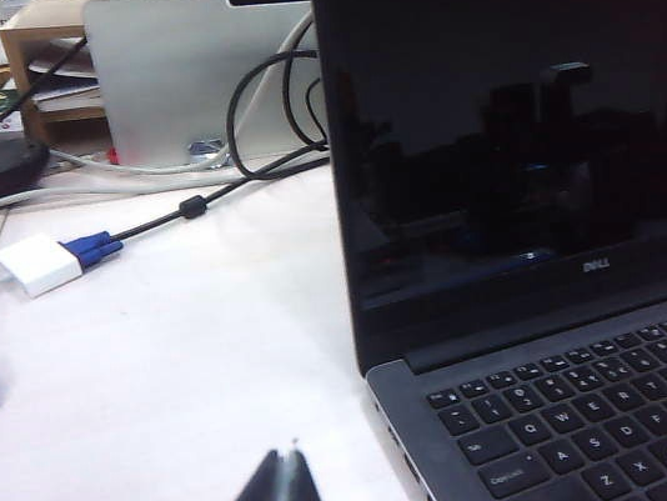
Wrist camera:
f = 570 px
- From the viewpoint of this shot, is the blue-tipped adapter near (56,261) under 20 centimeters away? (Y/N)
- N.
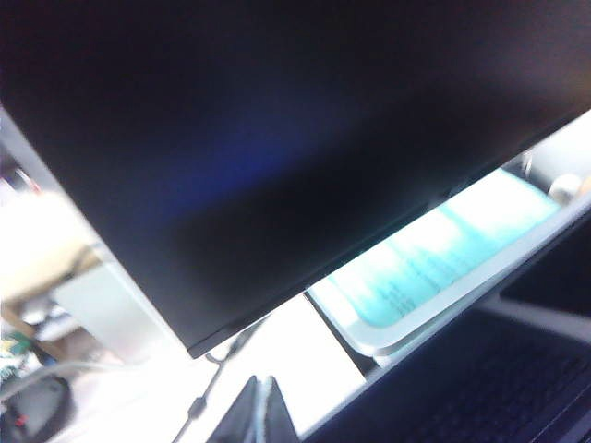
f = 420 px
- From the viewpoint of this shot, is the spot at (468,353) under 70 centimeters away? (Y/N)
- Y.
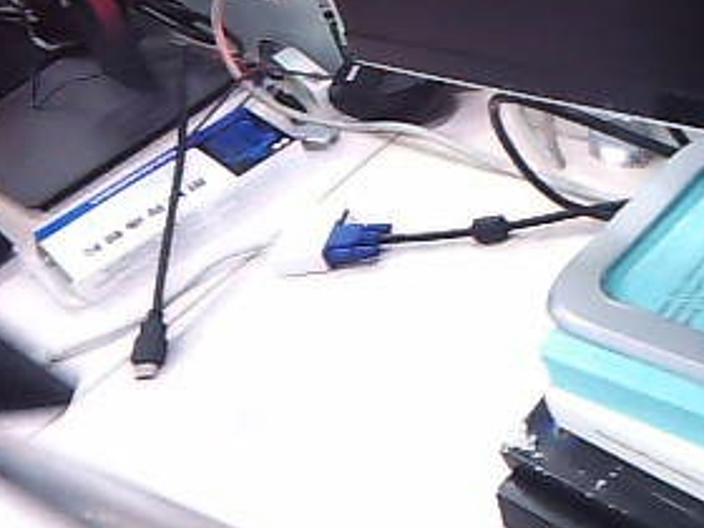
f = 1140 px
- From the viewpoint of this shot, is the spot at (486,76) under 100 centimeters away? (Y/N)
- Y.
